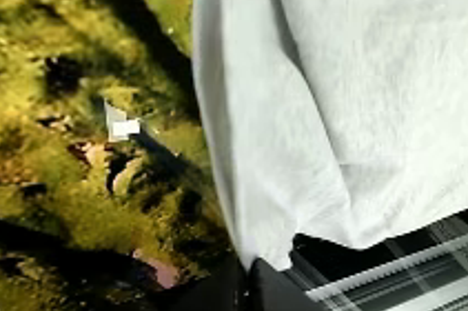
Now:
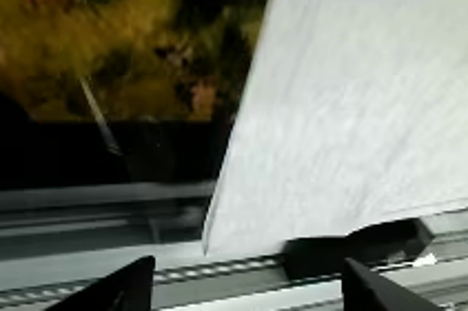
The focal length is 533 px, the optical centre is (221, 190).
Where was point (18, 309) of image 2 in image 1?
out of view
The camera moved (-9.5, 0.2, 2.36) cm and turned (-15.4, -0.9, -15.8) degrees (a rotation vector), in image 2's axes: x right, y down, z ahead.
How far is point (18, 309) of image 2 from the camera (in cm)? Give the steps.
In image 1: out of view, so can't triangulate
Estimated depth ≈ 28.4 cm
